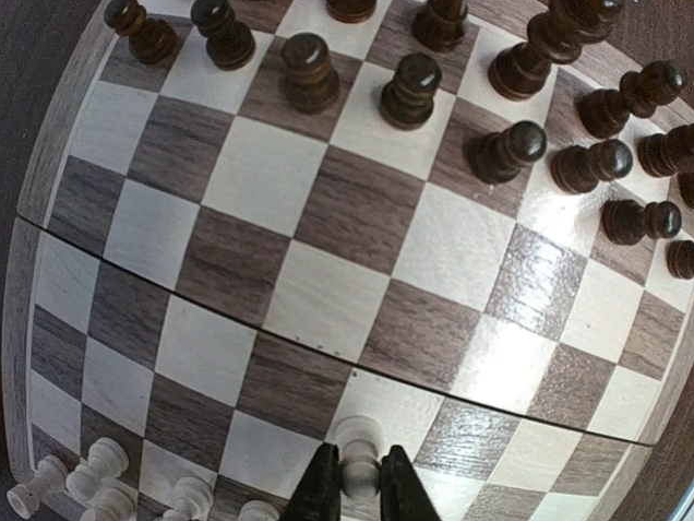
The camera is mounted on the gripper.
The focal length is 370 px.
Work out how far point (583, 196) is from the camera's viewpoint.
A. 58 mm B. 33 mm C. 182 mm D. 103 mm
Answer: D
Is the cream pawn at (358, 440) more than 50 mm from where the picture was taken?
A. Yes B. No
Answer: A
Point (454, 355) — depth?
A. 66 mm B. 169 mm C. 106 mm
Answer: C
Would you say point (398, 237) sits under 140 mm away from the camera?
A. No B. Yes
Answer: B
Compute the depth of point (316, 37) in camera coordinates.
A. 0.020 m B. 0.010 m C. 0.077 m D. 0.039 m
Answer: C
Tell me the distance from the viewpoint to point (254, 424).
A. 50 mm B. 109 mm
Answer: B
